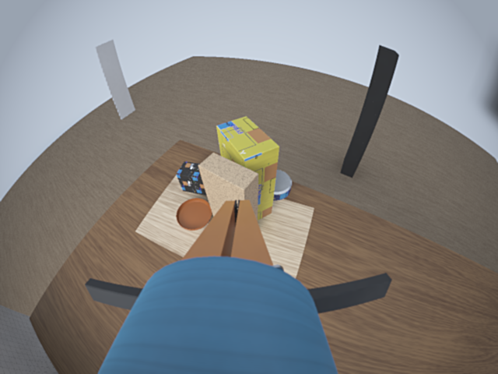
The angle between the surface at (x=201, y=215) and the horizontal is 0 deg.
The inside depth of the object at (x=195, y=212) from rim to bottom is 1.0 cm.
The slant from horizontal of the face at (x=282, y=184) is 0 deg.
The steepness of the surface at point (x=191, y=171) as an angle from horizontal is 0 deg.
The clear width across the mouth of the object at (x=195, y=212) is 9.1 cm.
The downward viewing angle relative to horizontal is 50 deg.
